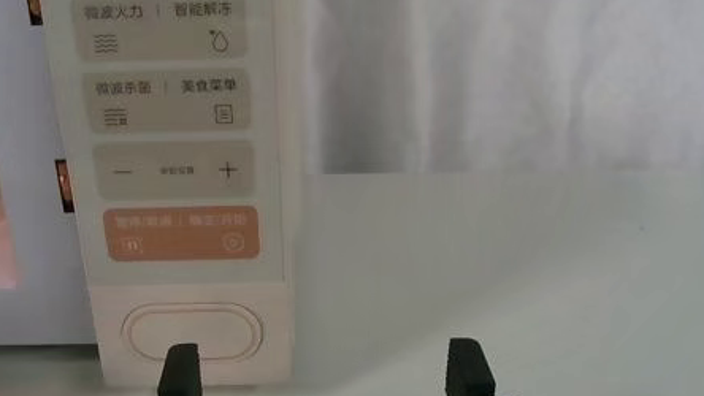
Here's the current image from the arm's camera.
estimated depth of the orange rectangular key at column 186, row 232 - 239 millimeters.
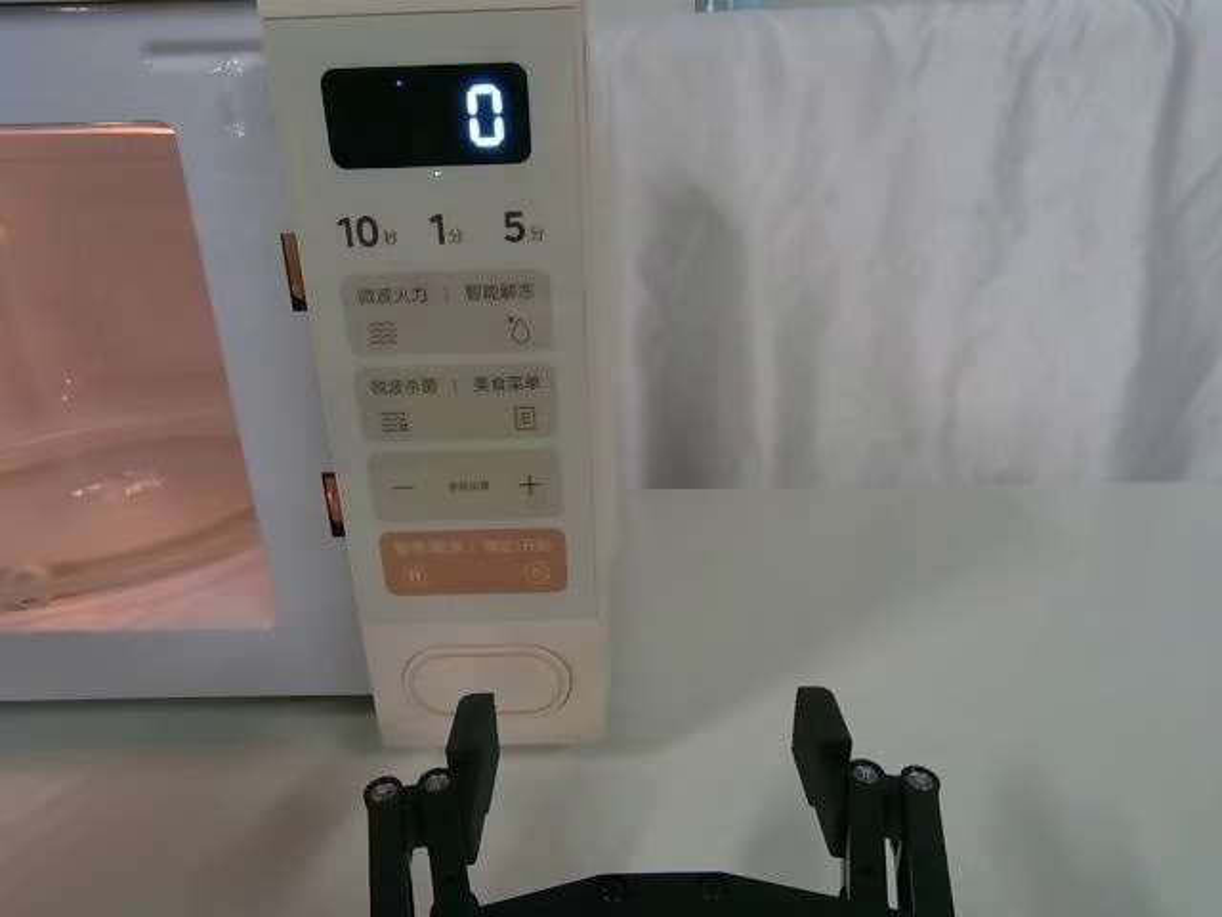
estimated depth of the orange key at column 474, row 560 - 240 millimeters.
